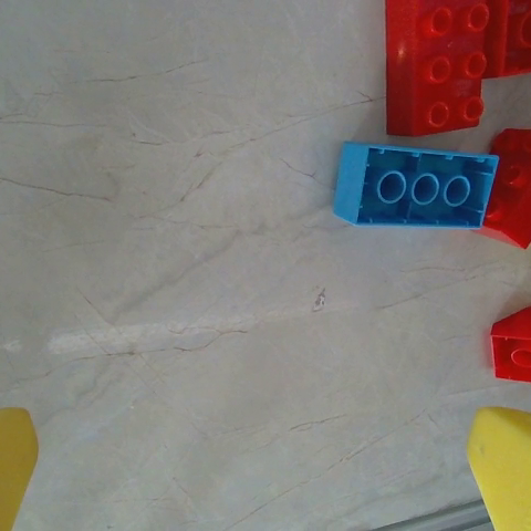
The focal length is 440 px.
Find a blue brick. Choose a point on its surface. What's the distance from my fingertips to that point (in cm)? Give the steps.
Where the fingertips would meet: pixel (251, 431), depth ≈ 9.3 cm
Blue brick: pixel (403, 187), depth ≈ 17.5 cm
Forward = object depth - fingertip depth = 17.5 - 9.3 = 8.2 cm
Right of the fingertips ≈ 6.2 cm
Down from the fingertips ≈ -6.7 cm
Straight-line distance = √(forward² + right² + down²) = √(8.2² + 6.2² + (-6.7)²) = 12.3 cm
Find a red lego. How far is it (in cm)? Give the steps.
Pixel: (437, 61)
Edge pixels: (387, 68), (485, 68)
Size in the image = 485 - 387 = 98 px
Actual size ≈ 3.6 cm
Depth = focal length · actual size / size in the image = 440 · 3.6 / 98 = 16.2 cm
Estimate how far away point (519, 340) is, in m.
0.235
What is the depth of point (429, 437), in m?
0.260
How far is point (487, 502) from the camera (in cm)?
8.8
